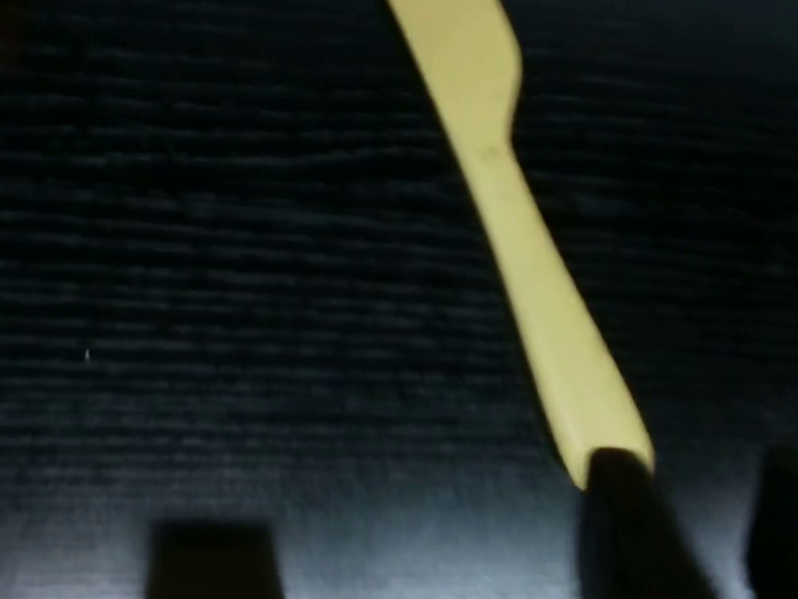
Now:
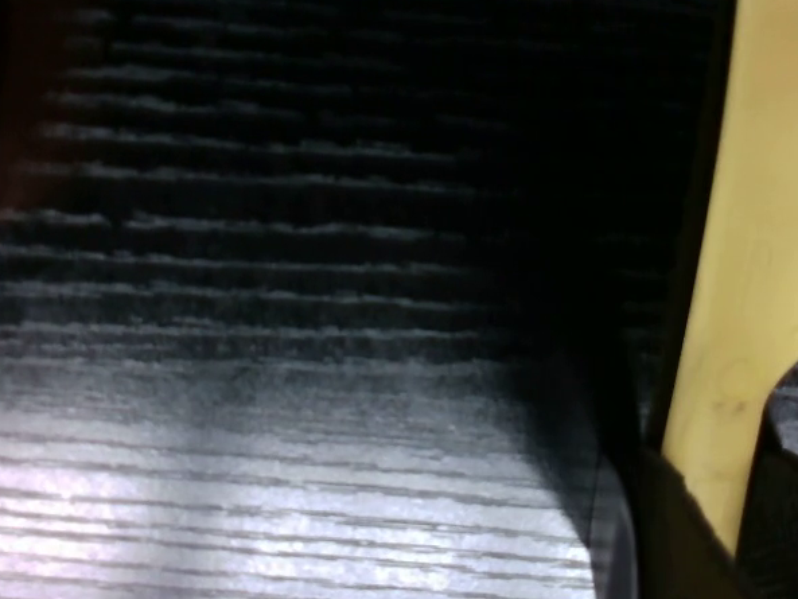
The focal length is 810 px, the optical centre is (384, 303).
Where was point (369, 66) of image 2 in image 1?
[263, 13]
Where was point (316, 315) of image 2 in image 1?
[232, 161]
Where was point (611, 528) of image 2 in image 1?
on the gripper
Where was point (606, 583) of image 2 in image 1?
on the gripper
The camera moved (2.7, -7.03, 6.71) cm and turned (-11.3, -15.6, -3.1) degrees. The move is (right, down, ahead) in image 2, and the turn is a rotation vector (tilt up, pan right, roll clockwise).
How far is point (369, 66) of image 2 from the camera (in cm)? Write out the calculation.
In image 1: (263, 13)
Lens distortion: small
Corrected for the turn = (263, 13) rotated by (11.3, 15.6, 3.1) degrees = (507, -185)
Disparity in y = -185 - 66 = -251 px
Pixels from centre = -185 - 303 = -488 px
Depth = (focal length * move down - pixels from centre * move ahead) / disparity = (810 * (-7.03) - (-488) * 6.71) / (-251) = (-5694.3 - (-3274.48)) / (-251) = -2419.82 / (-251) = 9.6 cm
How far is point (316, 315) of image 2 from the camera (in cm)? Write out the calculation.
In image 1: (232, 161)
Lens distortion: small
Corrected for the turn = (232, 161) rotated by (11.3, 15.6, 3.1) degrees = (466, -12)
Disparity in y = -12 - 315 = -327 px
Pixels from centre = -12 - 303 = -315 px
Depth = (focal length * move down - pixels from centre * move ahead) / disparity = (810 * (-7.03) - (-315) * 6.71) / (-327) = (-5694.3 - (-2113.65)) / (-327) = -3580.65 / (-327) = 11.0 cm
